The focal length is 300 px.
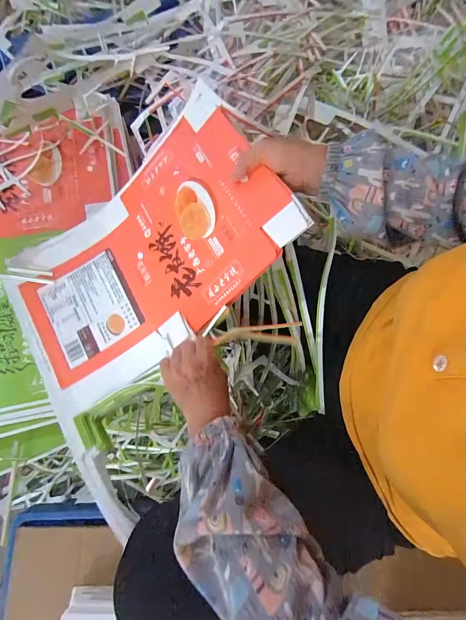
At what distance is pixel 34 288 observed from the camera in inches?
20.58

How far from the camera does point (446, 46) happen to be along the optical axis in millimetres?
556

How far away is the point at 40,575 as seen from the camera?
0.615m

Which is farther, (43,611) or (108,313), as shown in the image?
(43,611)

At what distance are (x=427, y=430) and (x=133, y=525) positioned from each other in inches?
17.44

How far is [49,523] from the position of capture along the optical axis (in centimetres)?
55.3

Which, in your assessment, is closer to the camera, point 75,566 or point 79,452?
point 79,452

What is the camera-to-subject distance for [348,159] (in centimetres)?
35.6

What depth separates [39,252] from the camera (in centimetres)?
53.2

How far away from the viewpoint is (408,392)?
22.9 centimetres

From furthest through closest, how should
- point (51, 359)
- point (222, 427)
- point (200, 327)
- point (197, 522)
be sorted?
point (51, 359) > point (200, 327) > point (222, 427) > point (197, 522)

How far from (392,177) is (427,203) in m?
0.051

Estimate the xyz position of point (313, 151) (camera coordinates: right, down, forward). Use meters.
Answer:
(0.098, -0.192, 0.365)

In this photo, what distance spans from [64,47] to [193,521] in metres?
1.037

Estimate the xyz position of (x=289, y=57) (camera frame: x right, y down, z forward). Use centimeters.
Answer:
(11.3, -50.7, 60.5)

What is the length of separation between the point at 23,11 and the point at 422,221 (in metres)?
1.228

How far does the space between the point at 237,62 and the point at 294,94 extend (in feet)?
0.425

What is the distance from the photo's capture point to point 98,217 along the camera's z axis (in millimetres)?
559

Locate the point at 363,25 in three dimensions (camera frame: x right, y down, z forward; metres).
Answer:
(0.317, -0.691, 0.730)

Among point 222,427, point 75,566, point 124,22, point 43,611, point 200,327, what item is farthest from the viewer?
point 124,22

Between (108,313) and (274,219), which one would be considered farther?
(108,313)

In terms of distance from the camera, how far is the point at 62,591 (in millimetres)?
613

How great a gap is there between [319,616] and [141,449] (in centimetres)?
43.3
